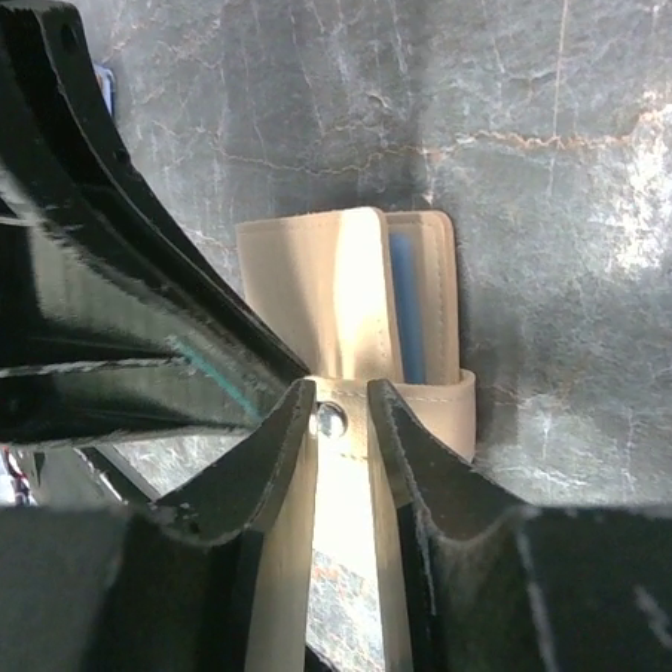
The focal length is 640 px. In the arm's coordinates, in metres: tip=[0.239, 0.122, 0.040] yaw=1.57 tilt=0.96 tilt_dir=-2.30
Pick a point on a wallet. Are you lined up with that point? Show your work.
Wallet: pixel (348, 271)
Spot straight below the gripper: (412, 365)
Offset right in the image ≈ -0.014 m
Offset up in the image ≈ 0.024 m
Image right, in the arm's axes = (cos(yaw), sin(yaw)) = (cos(1.57), sin(1.57)) = (0.001, 1.000)
Image up, in the arm's axes = (-sin(yaw), cos(yaw)) = (-1.000, 0.001)
Move = offset right × image right + offset up × image up = -0.014 × (0.001, 1.000) + 0.024 × (-1.000, 0.001) = (-0.024, -0.014) m
Goal = tip + move = (0.239, 0.122) + (-0.024, -0.014) = (0.215, 0.108) m
Length of the move = √((-0.024)² + (-0.014)²) = 0.028 m
Lined up (within 0.02 m)? 0.028 ≥ 0.02, so no
